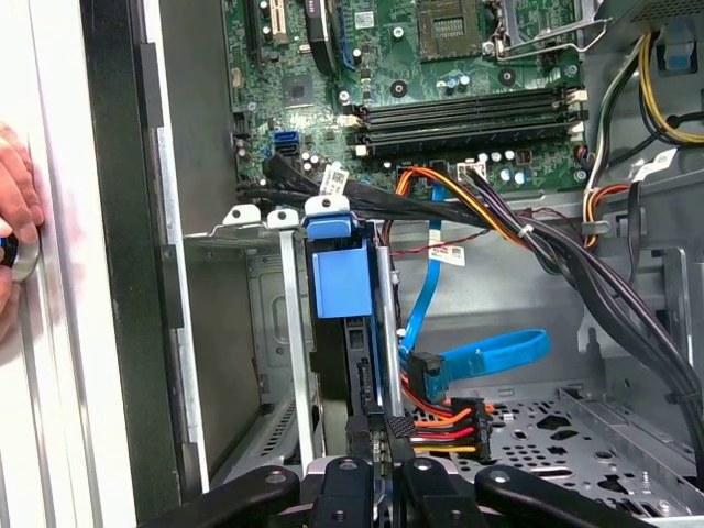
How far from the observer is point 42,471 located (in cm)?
35.2

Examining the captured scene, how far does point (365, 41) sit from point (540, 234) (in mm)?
182

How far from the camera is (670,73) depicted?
0.303 metres

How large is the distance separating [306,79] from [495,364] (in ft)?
0.762

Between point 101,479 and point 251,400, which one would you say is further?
point 101,479

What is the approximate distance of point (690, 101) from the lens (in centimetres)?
30.3

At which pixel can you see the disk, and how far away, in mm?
(336, 281), 171 mm

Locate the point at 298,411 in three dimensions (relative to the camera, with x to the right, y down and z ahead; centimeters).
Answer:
(-2.1, 5.8, 17.8)

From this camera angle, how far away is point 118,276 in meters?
0.160

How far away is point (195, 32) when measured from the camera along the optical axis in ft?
0.835

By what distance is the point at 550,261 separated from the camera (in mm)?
245

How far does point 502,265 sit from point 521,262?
0.048 ft

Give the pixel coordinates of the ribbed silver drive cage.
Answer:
(288, 331)

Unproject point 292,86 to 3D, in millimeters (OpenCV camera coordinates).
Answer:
(-41, -131, 311)

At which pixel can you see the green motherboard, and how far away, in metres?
[440,66], 0.304 metres

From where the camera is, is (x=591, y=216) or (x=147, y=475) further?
(x=591, y=216)

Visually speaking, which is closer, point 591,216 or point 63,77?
point 591,216

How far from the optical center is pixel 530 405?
30.6 centimetres

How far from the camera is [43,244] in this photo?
1.136 ft

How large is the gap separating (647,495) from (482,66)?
26.8cm
